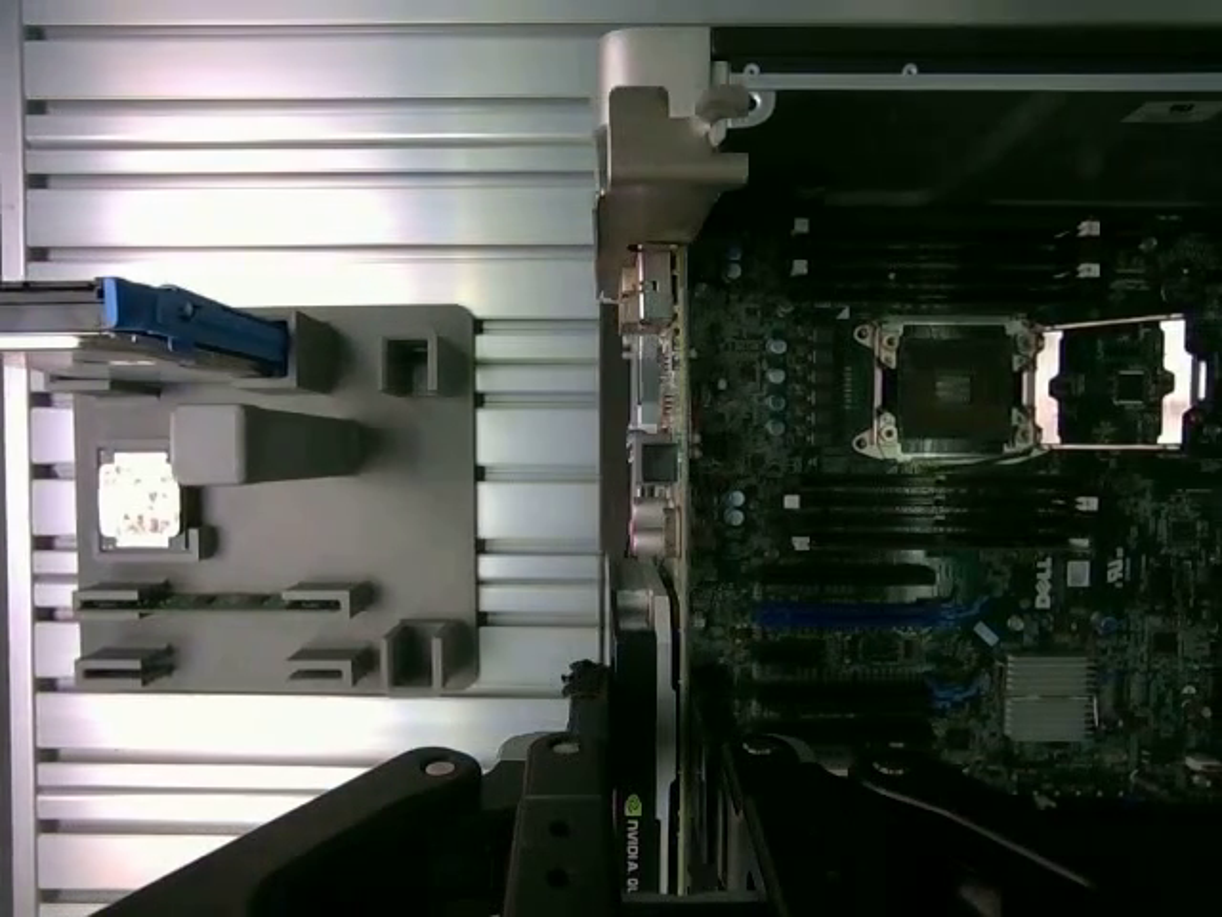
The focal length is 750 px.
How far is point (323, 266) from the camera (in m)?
0.41
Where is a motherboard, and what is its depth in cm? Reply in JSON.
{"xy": [957, 421], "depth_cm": 38.4}
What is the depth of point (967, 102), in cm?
24.7
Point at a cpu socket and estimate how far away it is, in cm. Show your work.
Position in the image: (951, 377)
Edge pixels: (875, 389), (1033, 389)
Apparent span = 1033 − 875 = 158 px
Real span ≈ 7.9 cm
Depth = focal length × real span ÷ apparent span = 750 × 7.9 ÷ 158 = 37.5 cm
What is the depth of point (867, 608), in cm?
38.8
